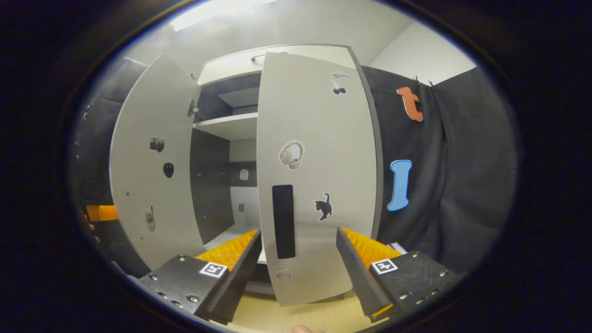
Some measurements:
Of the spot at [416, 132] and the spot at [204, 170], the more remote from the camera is the spot at [416, 132].
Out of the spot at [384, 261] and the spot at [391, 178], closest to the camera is the spot at [384, 261].
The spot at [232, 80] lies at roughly 34.0 centimetres from the camera.
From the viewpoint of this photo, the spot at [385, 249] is 8.7 centimetres away.
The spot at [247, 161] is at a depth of 57.0 centimetres.
